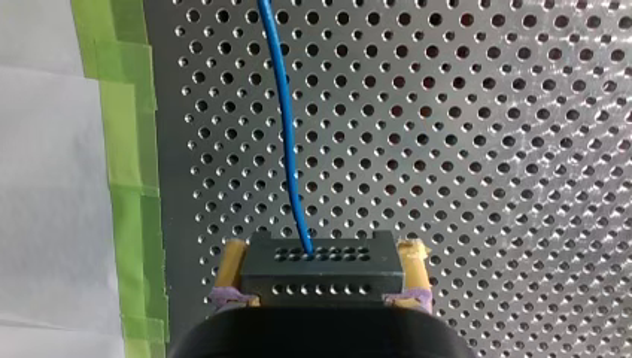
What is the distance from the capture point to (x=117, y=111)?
0.331m

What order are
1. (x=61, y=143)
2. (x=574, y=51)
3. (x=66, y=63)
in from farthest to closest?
(x=61, y=143) > (x=66, y=63) > (x=574, y=51)

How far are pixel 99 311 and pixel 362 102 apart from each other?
0.978ft

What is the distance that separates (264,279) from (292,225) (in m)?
0.242

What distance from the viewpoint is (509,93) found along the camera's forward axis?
308 millimetres

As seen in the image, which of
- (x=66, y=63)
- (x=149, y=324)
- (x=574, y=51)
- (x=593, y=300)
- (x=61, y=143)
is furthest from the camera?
(x=149, y=324)

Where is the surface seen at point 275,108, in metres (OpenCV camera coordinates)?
(-0.031, -0.060, 0.322)

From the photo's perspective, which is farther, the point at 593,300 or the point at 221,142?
the point at 593,300

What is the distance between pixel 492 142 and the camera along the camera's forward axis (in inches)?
12.64

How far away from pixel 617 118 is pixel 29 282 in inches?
19.28

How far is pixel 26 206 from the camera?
1.213ft

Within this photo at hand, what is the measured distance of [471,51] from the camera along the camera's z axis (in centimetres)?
29.9

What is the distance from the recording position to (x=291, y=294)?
0.387 feet

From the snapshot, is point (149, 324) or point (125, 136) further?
point (149, 324)

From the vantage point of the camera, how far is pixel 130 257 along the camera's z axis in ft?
1.243

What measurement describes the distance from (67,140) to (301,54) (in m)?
0.192

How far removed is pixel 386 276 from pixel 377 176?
0.771 feet

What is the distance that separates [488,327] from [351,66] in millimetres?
248

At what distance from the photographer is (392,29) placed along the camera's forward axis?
29.7cm

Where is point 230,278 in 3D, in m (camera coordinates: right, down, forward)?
(-0.024, 0.023, 0.121)

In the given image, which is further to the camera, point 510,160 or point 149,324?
point 149,324

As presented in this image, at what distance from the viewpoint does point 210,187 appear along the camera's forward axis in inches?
13.75

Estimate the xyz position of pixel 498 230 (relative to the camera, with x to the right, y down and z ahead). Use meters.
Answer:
(0.140, 0.030, 0.348)
